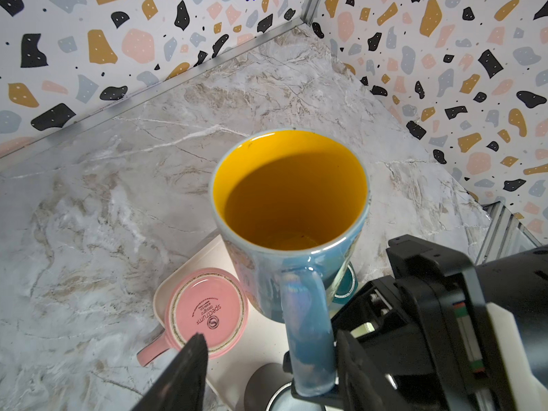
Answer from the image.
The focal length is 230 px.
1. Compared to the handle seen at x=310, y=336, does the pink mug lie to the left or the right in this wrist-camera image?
Left
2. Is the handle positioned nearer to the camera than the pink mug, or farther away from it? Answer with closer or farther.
Closer
